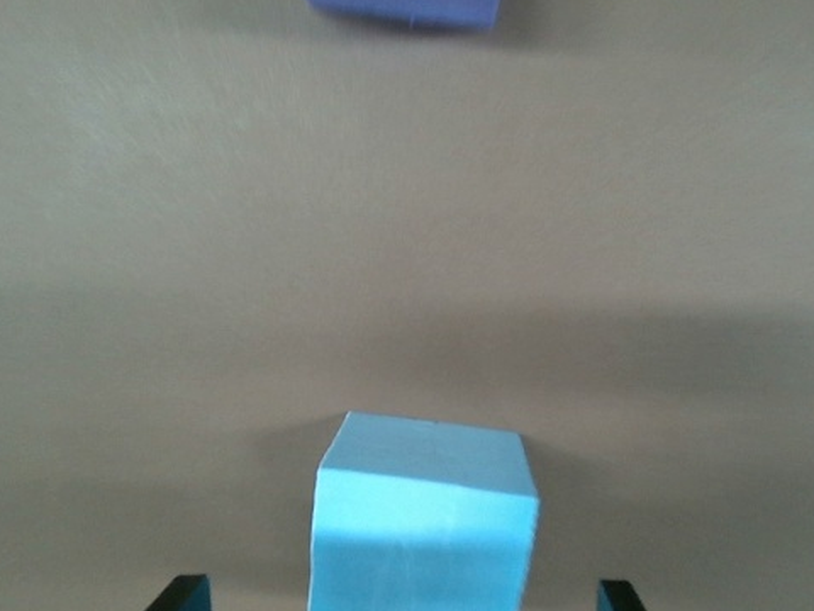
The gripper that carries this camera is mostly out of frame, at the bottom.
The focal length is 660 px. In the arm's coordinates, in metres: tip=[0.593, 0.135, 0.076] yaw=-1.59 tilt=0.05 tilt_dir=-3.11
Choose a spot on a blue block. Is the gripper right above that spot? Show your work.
Blue block: pixel (421, 547)
Where the gripper would land: (412, 570)
Gap right in the image ~ 0.002 m
Gap up in the image ~ 0.006 m
Image right, in the arm's axes = (cos(yaw), sin(yaw)) = (cos(-1.59), sin(-1.59)) = (-0.019, -1.000)
Image up, in the arm's axes = (-sin(yaw), cos(yaw)) = (1.000, -0.019)
Move = gap right * image right + gap up * image up = 0.002 * (-0.019, -1.000) + 0.006 * (1.000, -0.019) = (0.006, -0.002) m
Target = tip + move = (0.593, 0.135) + (0.006, -0.002) = (0.599, 0.133) m
Distance to move = sqrt(0.006**2 + (-0.002)**2) = 0.006 m
Lined up (within 0.02 m)? 0.006 < 0.02, so yes
